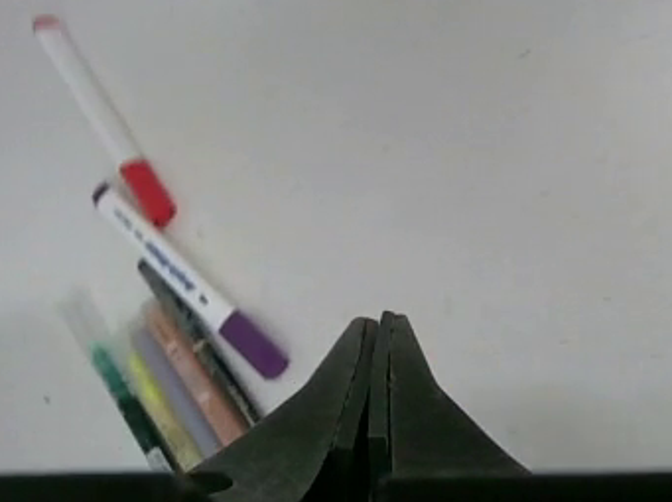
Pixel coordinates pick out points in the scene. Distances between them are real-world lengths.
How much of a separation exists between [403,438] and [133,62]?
313 millimetres

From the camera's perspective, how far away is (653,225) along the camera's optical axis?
0.248 meters

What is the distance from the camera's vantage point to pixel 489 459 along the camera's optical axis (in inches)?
3.14

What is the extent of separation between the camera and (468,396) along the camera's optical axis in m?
0.283

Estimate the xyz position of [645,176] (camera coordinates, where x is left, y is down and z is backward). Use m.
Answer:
(-0.102, -0.025, -0.249)

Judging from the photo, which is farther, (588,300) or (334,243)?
(334,243)

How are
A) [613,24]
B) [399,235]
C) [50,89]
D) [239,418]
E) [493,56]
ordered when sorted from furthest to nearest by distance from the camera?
1. [50,89]
2. [239,418]
3. [399,235]
4. [493,56]
5. [613,24]

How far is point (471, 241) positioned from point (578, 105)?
61 mm

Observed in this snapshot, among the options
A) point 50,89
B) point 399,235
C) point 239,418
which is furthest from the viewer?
point 50,89

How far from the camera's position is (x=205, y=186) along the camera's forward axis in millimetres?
343

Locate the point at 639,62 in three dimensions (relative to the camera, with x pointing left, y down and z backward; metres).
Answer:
(-0.101, -0.063, -0.249)

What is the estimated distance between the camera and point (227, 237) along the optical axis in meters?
0.337

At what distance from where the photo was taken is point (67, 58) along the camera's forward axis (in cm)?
38.3

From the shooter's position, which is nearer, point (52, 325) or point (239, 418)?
point (239, 418)

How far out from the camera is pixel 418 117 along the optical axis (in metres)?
0.291

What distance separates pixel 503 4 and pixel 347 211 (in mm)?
97

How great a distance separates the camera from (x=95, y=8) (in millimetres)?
375

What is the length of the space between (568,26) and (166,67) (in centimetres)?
18.0

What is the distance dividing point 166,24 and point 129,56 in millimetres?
25

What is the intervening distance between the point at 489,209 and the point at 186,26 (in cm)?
16.3

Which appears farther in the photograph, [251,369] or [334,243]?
[251,369]

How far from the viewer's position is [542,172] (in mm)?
267

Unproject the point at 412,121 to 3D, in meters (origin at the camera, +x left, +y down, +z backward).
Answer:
(-0.029, -0.049, -0.292)
